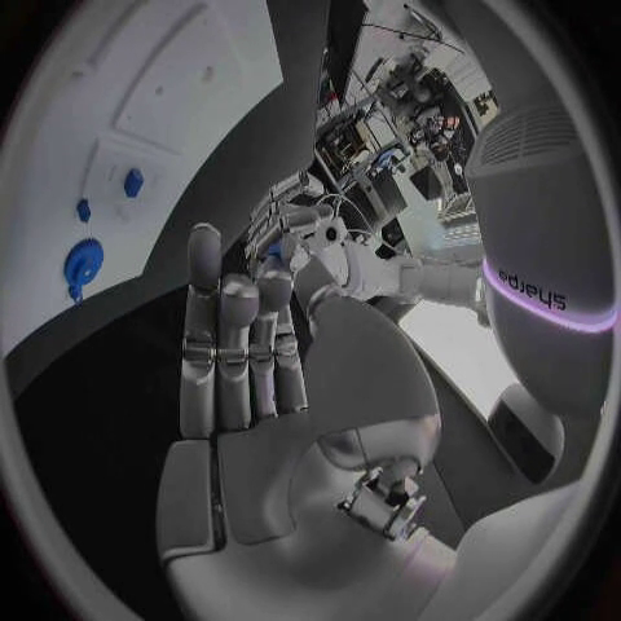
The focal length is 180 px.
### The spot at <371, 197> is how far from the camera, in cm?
Maybe 105.4 centimetres.

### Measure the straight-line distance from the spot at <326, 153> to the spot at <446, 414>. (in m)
approx 2.300 metres

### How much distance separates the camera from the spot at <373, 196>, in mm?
It's about 1045 millimetres away.

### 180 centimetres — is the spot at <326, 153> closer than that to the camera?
yes

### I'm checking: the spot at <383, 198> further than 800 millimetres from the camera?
yes

